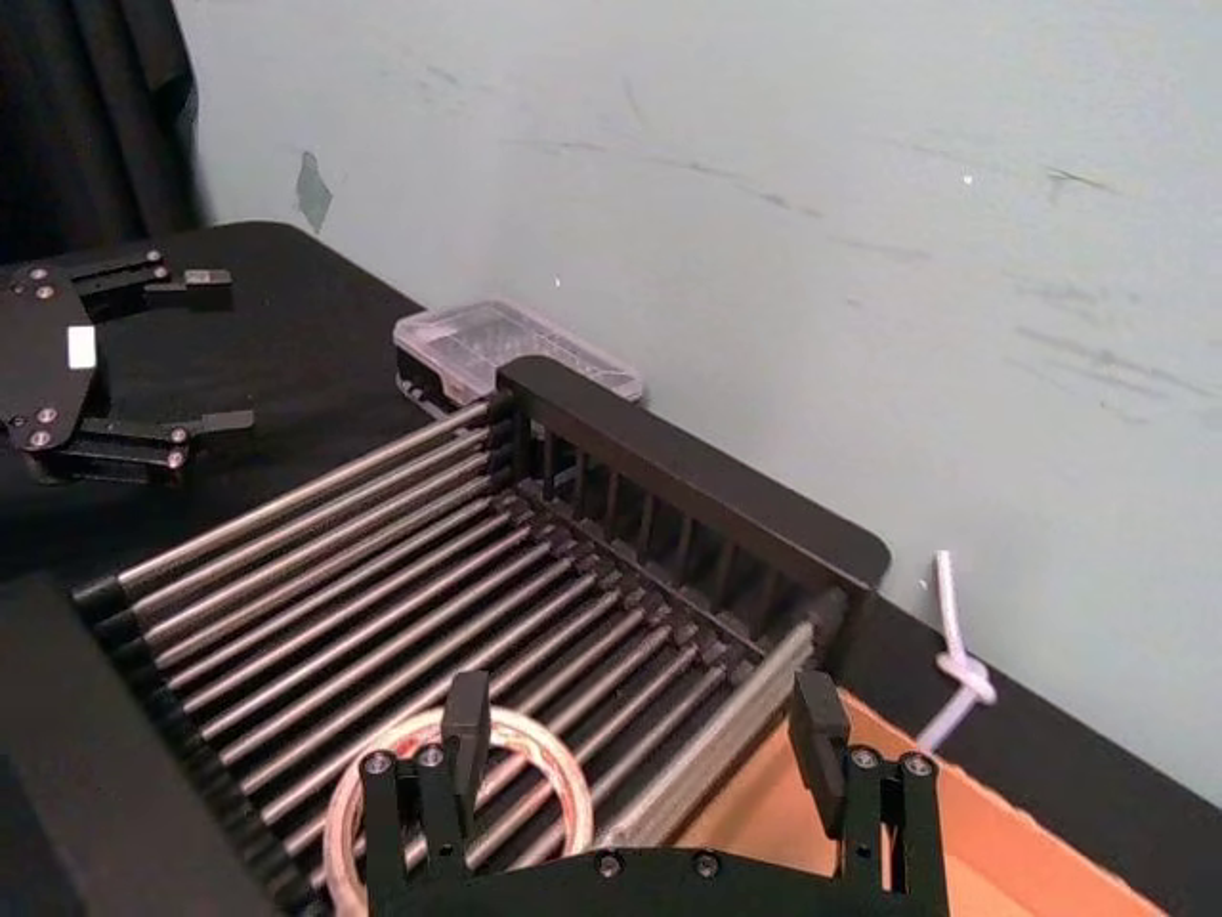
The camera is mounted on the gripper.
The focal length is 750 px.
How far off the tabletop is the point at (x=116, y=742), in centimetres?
8.5 centimeters
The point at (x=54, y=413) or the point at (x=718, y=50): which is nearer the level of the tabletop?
The point at (x=54, y=413)
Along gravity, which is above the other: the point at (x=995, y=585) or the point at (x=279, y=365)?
The point at (x=995, y=585)
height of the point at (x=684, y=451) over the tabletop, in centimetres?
8.8 centimeters
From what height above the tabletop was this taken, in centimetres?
28.4 centimeters
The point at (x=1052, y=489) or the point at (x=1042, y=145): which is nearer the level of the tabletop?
The point at (x=1052, y=489)
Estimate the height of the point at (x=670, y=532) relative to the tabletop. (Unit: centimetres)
2.5 centimeters
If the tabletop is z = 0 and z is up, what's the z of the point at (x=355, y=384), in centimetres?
0.0 centimeters
